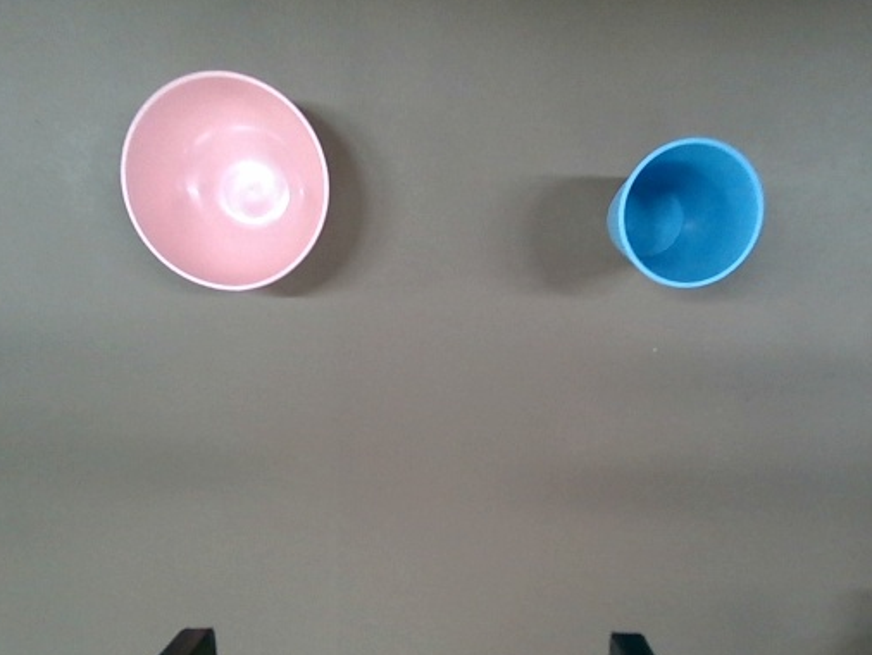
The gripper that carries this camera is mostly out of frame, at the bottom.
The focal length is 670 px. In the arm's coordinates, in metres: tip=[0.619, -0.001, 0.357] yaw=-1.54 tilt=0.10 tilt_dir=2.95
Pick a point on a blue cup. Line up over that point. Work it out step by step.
Blue cup: at (691, 212)
Where the gripper would land: (455, 383)
Error right in the picture ≈ 0.167 m
Error up in the picture ≈ 0.123 m
Picture right, in the arm's axes = (cos(yaw), sin(yaw)) = (cos(-1.54), sin(-1.54)) = (0.031, -1.000)
Picture up, in the arm's axes = (-sin(yaw), cos(yaw)) = (1.000, 0.031)
Move = error right × picture right + error up × picture up = 0.167 × (0.031, -1.000) + 0.123 × (1.000, 0.031) = (0.128, -0.163) m
New position = tip + move = (0.619, -0.001) + (0.128, -0.163) = (0.747, -0.164) m
Distance to move = √(0.128² + (-0.163)²) = 0.207 m
Lined up before the move (within 0.02 m)? 0.207 ≥ 0.02, so no
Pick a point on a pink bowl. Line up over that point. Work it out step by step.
Pink bowl: at (224, 176)
Where the gripper would land: (455, 383)
Error right in the picture ≈ -0.160 m
Error up in the picture ≈ 0.152 m
Picture right, in the arm's axes = (cos(yaw), sin(yaw)) = (cos(-1.54), sin(-1.54)) = (0.031, -1.000)
Picture up, in the arm's axes = (-sin(yaw), cos(yaw)) = (1.000, 0.031)
Move = error right × picture right + error up × picture up = -0.160 × (0.031, -1.000) + 0.152 × (1.000, 0.031) = (0.147, 0.165) m
New position = tip + move = (0.619, -0.001) + (0.147, 0.165) = (0.766, 0.164) m
Distance to move = √(0.147² + 0.165²) = 0.221 m
Lined up before the move (within 0.02 m)? 0.221 ≥ 0.02, so no
